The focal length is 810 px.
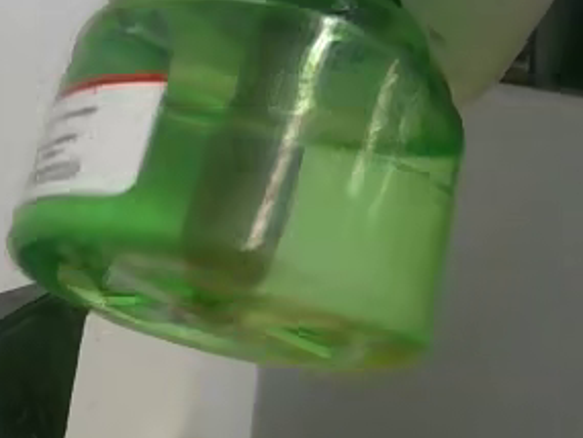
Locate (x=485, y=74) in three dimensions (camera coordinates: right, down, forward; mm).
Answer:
(24, -18, 99)

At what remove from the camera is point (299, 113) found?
0.073 meters

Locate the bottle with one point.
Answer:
(236, 199)

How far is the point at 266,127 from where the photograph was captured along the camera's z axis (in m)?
0.072

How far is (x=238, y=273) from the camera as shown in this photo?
71 millimetres

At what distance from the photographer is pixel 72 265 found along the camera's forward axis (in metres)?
0.075

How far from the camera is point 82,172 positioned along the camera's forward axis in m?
0.072

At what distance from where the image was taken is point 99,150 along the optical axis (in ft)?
0.240

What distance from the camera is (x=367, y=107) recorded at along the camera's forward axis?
0.074 metres

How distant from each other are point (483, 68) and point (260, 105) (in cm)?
3.5

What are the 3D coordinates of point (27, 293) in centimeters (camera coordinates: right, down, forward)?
(-2.6, 0.7, 8.0)

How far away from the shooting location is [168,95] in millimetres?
74
